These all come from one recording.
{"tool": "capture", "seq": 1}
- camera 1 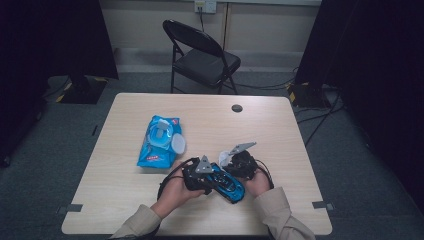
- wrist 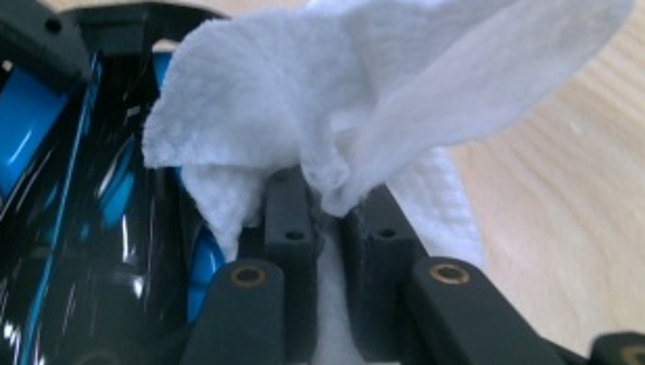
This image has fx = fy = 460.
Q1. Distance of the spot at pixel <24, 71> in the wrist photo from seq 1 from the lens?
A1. About 0.100 m.

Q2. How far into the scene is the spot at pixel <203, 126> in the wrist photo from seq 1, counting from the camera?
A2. About 0.073 m.

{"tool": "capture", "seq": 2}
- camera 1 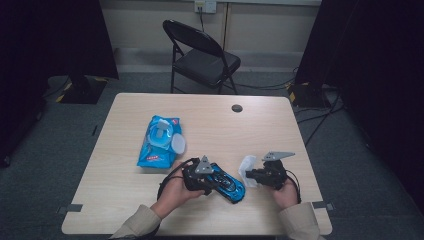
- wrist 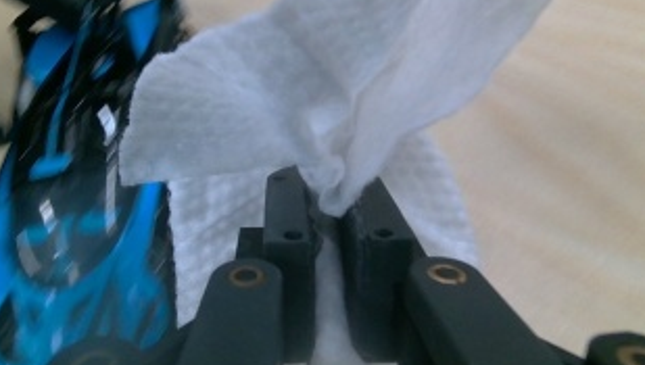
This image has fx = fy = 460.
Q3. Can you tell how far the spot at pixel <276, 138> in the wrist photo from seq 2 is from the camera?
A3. About 0.100 m.

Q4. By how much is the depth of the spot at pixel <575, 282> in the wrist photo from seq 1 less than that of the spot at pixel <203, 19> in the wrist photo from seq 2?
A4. 0.086 m.

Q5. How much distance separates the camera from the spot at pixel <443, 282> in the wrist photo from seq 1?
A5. About 0.066 m.

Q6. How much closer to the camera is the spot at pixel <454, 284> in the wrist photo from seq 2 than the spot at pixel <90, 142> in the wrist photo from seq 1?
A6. 0.022 m.

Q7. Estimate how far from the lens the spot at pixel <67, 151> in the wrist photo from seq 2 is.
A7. About 0.128 m.

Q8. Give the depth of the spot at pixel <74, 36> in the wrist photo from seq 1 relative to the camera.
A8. About 0.085 m.

